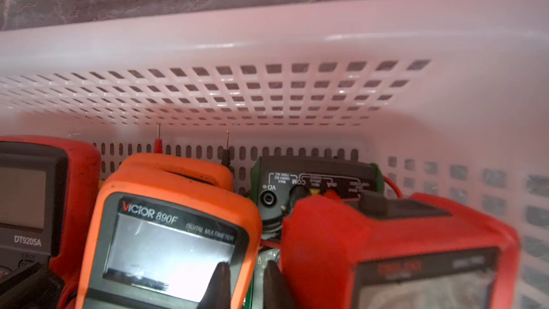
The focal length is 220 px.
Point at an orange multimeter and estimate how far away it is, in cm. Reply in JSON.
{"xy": [171, 224], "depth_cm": 10.1}
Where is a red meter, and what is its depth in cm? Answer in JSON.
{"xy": [400, 273], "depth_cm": 6.1}
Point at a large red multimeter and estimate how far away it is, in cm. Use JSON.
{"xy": [28, 179], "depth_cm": 14.0}
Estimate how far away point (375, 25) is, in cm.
6.9
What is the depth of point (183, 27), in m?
0.082
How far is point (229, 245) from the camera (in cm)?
10.3
